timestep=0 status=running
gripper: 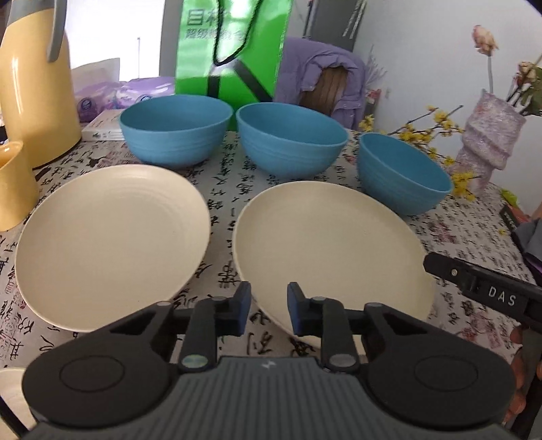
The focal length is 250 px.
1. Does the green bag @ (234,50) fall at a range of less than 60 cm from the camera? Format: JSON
{"answer": true}
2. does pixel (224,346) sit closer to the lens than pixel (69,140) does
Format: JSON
{"answer": true}
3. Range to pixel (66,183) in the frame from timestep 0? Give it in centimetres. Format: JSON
{"answer_cm": 21.3}
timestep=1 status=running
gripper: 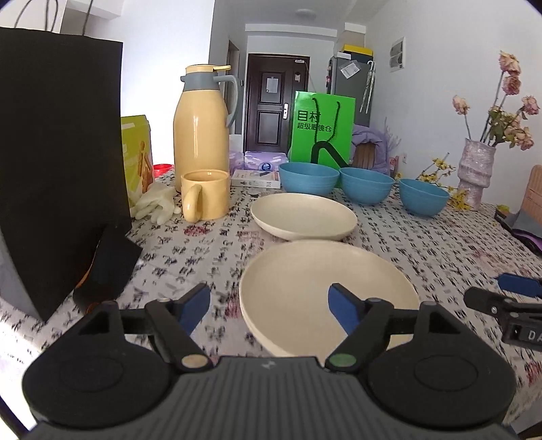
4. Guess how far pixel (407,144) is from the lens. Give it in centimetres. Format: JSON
{"answer_cm": 192.9}
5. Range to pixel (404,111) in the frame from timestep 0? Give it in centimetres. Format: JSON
{"answer_cm": 136.3}
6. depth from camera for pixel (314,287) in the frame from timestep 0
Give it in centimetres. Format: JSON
{"answer_cm": 21.3}
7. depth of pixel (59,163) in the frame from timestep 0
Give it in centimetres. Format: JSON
{"answer_cm": 28.4}
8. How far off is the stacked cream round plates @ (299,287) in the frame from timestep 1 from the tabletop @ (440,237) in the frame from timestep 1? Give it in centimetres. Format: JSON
{"answer_cm": 38.9}
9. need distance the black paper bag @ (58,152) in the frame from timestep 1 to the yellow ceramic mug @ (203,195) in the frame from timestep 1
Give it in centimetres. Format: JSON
{"answer_cm": 27.1}
